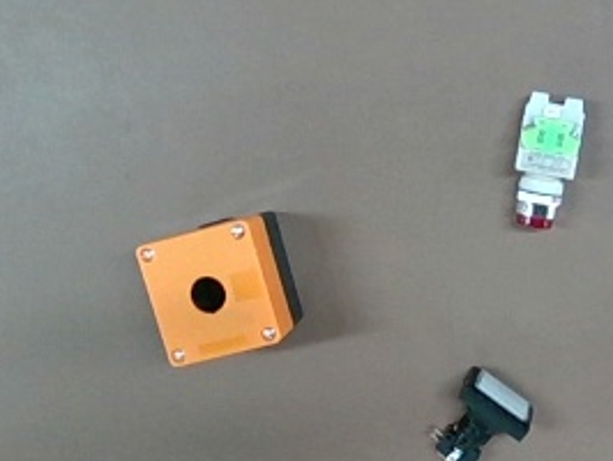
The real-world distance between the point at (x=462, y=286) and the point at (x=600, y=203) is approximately 4.2 inches.
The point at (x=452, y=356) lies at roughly 23.2 inches from the camera.
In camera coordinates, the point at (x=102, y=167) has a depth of 24.6 inches.
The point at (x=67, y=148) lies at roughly 24.7 inches from the camera.
